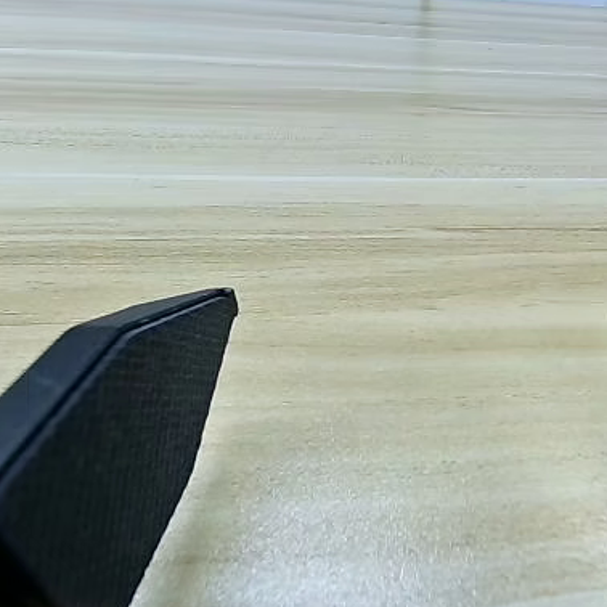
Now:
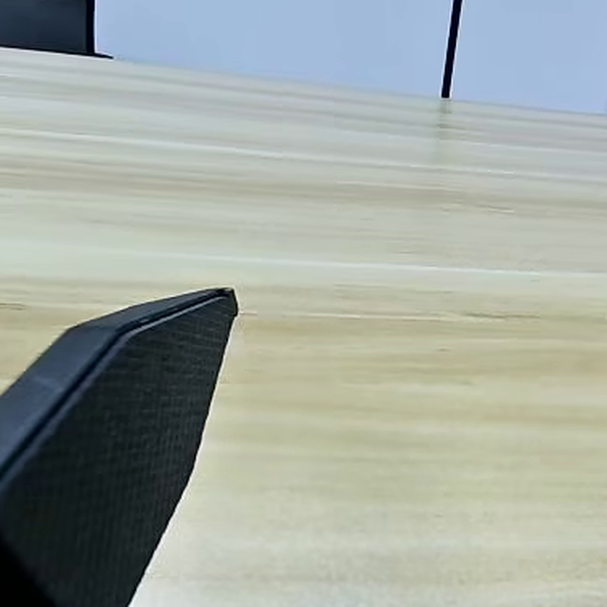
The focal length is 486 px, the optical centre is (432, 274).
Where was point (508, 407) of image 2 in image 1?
[477, 333]
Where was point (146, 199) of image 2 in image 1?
[63, 113]
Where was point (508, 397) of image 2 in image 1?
[478, 321]
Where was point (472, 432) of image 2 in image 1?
[434, 365]
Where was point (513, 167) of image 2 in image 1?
[496, 65]
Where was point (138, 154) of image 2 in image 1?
[61, 64]
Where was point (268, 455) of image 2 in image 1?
hidden
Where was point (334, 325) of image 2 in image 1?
[275, 247]
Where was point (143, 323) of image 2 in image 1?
on the gripper
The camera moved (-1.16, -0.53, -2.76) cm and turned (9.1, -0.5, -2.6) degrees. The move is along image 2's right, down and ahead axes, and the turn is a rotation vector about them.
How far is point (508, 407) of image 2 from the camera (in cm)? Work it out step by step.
In image 1: (477, 333)
Lens distortion: small
Corrected for the turn = (477, 333) rotated by (-9.1, 0.5, 2.6) degrees = (478, 416)
Disparity in x = 478 - 508 = -30 px
Pixels from centre = 478 - 432 = 46 px
Depth = (focal length · move right - pixels from centre · move ahead) / disparity = (486 · (-1.16) - 46 · (-2.76)) / (-30) = (-563.76 - (-126.96)) / (-30) = -436.8 / (-30) = 14.6 cm
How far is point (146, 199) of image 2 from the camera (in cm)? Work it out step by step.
In image 1: (63, 113)
Lens distortion: small
Corrected for the turn = (63, 113) rotated by (-9.1, 0.5, 2.6) degrees = (90, 180)
Disparity in x = 90 - 146 = -56 px
Pixels from centre = 90 - 432 = -342 px
Depth = (focal length · move right - pixels from centre · move ahead) / disparity = (486 · (-1.16) - (-342) · (-2.76)) / (-56) = (-563.76 - 943.92) / (-56) = -1507.68 / (-56) = 26.9 cm
